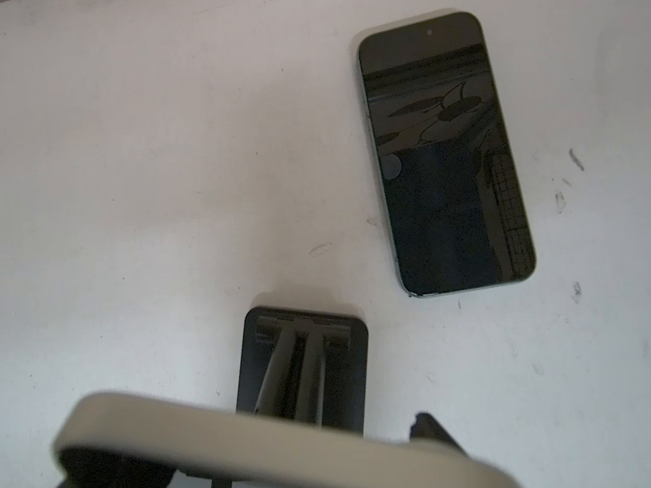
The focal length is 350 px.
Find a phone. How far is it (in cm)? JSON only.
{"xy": [444, 158], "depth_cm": 20.4}
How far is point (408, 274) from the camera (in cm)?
19.8
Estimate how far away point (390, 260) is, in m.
0.21
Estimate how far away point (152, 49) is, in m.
0.25
